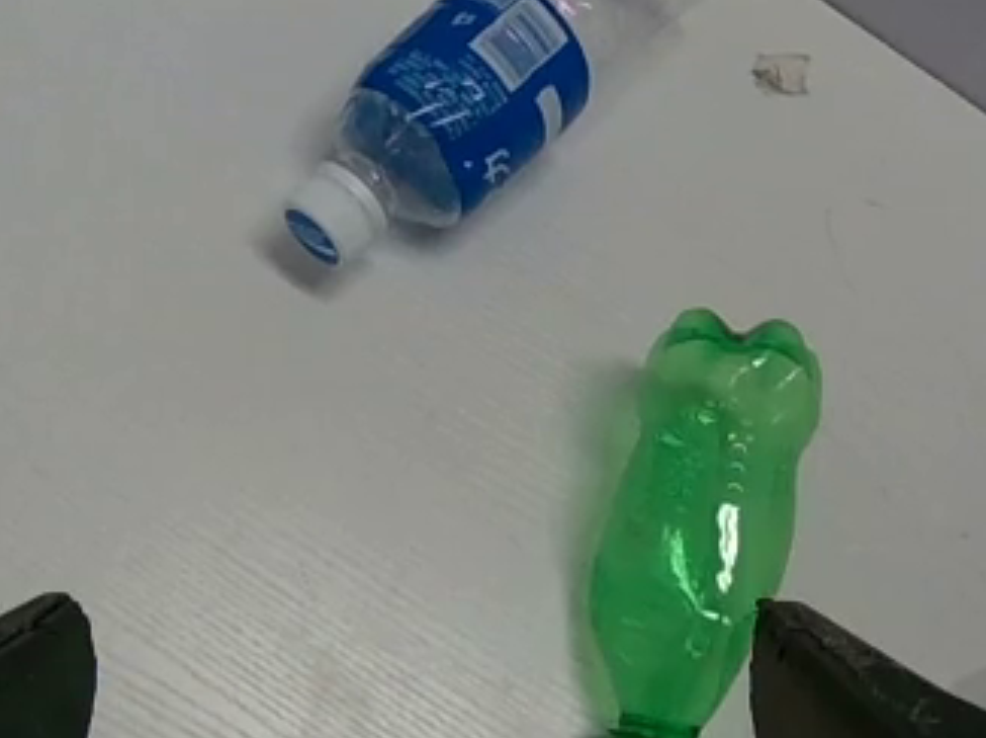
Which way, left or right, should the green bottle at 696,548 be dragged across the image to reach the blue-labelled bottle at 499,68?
Left
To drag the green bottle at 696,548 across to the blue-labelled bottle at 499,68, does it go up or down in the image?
Up
